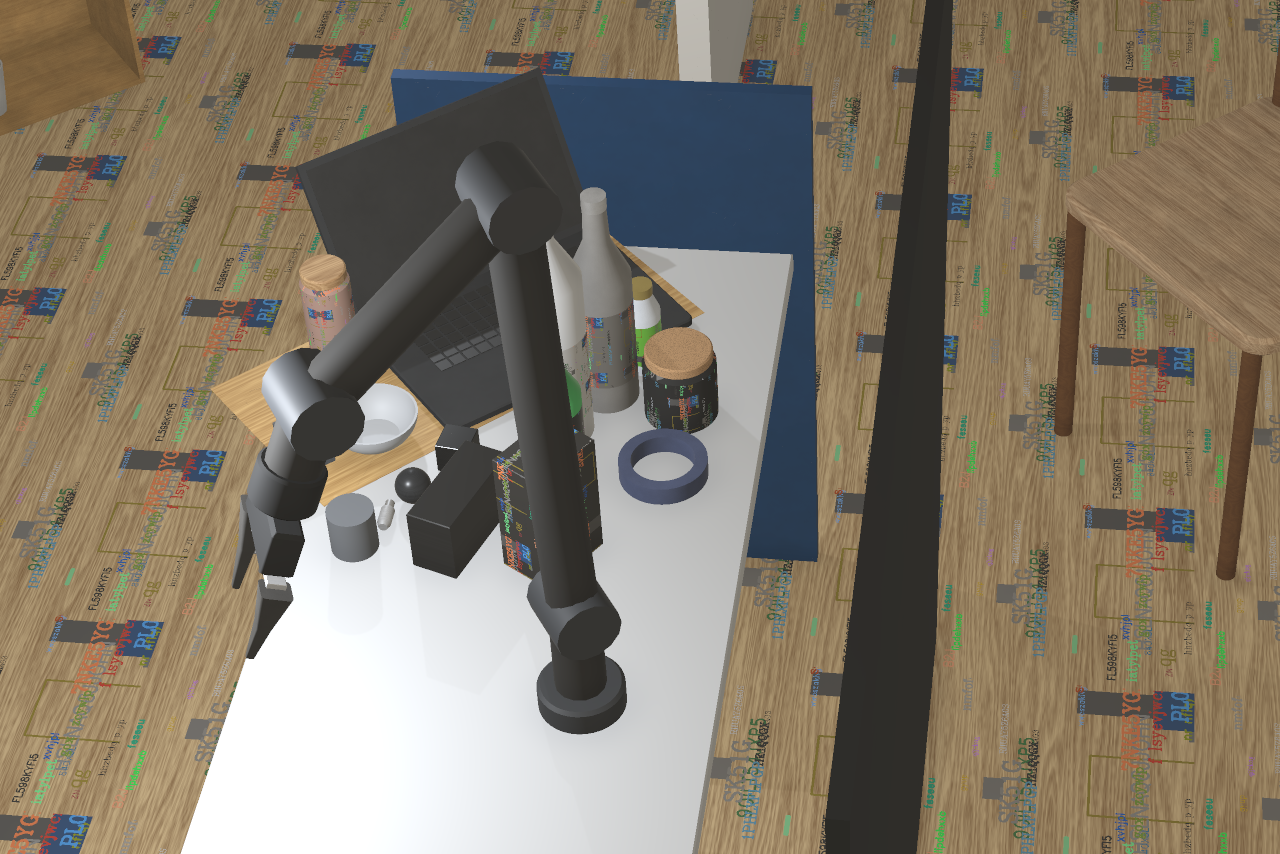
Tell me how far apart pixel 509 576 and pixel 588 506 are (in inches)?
4.88

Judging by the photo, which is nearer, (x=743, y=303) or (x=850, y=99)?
(x=743, y=303)

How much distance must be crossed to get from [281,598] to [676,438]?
791 millimetres

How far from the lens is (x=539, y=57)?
523.6 cm

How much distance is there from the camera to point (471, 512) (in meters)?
3.24

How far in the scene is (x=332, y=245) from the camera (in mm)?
3548

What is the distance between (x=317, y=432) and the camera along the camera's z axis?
103.78 inches

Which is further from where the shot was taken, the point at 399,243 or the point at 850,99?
the point at 850,99

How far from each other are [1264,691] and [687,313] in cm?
105.2

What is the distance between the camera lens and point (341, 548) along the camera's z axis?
128.65 inches

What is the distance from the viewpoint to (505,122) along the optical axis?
11.927ft

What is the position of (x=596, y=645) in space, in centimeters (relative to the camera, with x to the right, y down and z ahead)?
(-4.5, 22.8, 299.0)

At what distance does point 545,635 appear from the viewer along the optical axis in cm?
317.7

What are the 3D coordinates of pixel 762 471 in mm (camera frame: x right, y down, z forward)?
(176, 64, 4121)

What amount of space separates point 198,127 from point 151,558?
110.3 cm

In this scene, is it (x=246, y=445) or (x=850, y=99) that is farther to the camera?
(x=850, y=99)

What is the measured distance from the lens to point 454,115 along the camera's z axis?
360.4 cm
